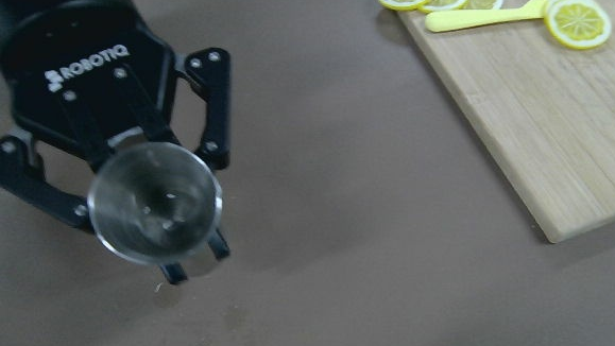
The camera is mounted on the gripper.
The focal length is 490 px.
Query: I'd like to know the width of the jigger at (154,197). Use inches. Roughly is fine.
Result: 2
